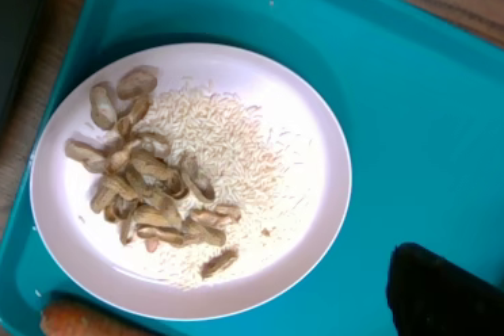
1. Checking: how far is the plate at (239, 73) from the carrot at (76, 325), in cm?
20.0 centimeters.
